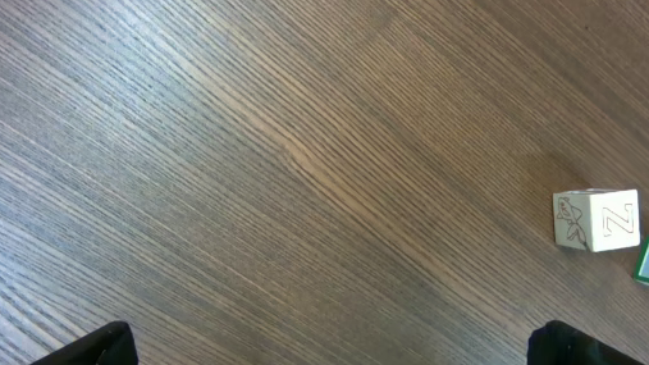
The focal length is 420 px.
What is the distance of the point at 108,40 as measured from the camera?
0.656 ft

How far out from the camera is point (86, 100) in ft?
0.65

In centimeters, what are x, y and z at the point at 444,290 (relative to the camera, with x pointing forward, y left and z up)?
(22.5, -6.6, -5.9)

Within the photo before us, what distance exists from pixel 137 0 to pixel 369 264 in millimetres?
172

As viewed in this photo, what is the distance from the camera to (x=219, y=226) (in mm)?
207

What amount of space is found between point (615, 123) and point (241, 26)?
22.3 cm

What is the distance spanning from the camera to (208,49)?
0.680 ft

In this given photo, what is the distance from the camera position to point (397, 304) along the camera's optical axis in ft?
0.72

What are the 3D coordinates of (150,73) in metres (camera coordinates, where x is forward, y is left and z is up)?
(0.203, 0.083, 0.052)

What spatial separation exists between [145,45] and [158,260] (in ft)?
0.34

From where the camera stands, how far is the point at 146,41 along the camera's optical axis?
0.20 meters

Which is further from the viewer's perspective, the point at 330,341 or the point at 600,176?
the point at 600,176

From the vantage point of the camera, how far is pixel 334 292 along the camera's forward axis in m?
0.21

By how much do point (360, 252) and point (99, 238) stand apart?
0.13 meters

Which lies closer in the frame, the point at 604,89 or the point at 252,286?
the point at 252,286

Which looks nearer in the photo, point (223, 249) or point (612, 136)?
point (223, 249)

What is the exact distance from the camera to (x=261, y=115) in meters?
0.21

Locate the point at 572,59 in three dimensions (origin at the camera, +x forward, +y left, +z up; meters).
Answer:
(0.240, -0.146, 0.072)

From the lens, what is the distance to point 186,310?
0.20m

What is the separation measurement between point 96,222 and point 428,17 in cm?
19.8

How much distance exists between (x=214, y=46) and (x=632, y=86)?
245mm
